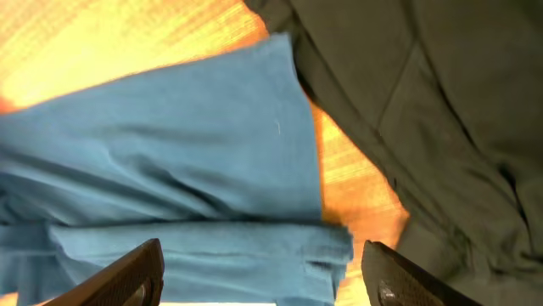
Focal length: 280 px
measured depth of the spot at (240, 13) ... 25.1 cm
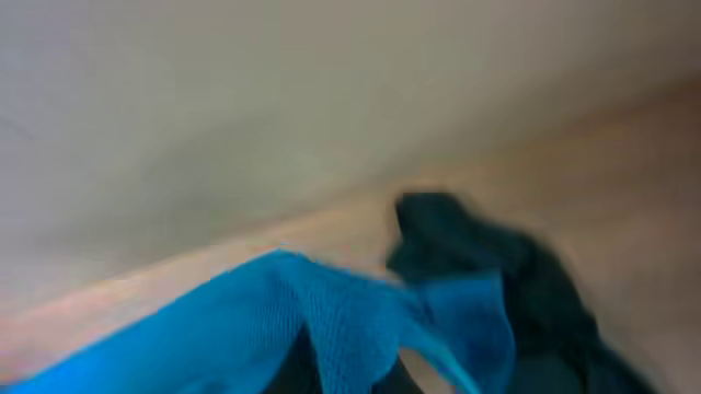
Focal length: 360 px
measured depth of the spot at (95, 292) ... 58.7 cm
